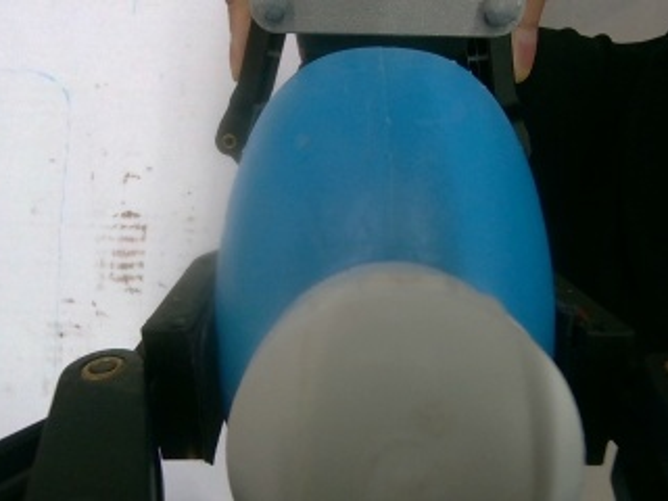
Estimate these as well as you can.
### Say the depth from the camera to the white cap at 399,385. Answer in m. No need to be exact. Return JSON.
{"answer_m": 0.06}

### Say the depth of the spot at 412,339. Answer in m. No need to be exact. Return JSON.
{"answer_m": 0.06}

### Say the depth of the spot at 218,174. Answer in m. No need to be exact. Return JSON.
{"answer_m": 0.39}

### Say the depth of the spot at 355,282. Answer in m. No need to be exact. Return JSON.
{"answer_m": 0.06}

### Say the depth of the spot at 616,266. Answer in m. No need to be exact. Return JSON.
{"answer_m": 0.43}

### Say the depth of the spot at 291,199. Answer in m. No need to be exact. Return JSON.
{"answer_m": 0.07}

